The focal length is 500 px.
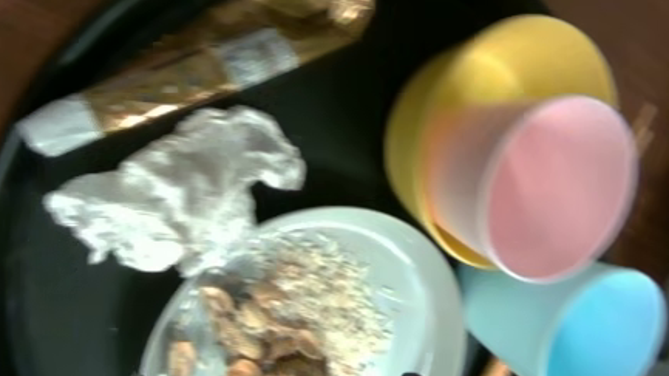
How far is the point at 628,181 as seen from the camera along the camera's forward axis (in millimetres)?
226

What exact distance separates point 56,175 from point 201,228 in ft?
0.220

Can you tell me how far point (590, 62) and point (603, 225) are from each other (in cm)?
8.1

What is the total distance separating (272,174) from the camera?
22.8cm

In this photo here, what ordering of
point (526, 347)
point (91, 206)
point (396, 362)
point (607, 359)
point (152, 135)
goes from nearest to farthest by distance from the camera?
point (91, 206), point (152, 135), point (526, 347), point (607, 359), point (396, 362)

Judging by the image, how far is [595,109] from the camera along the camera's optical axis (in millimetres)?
210

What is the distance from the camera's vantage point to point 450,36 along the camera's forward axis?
0.282 metres

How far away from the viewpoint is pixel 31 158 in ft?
0.654

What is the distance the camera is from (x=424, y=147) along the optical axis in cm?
22.8

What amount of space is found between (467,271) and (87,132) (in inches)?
8.60

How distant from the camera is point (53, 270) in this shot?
213mm

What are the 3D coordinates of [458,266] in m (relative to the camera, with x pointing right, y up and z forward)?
(0.073, -0.048, 0.307)

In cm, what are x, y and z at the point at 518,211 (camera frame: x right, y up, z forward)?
(7.3, -1.0, 21.2)

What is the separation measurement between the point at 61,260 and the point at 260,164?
10.1 cm

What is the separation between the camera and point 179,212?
0.687ft

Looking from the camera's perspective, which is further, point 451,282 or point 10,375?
point 451,282

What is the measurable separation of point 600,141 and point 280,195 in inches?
5.61

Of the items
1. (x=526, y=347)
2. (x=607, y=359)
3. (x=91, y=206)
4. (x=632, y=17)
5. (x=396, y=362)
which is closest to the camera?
(x=91, y=206)

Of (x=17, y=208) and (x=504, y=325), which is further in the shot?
(x=504, y=325)

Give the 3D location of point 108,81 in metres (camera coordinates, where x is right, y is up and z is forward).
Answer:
(-0.085, 0.040, 0.184)

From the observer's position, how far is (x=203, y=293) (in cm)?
23.8

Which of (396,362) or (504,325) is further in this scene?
(396,362)

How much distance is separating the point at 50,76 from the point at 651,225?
406 millimetres
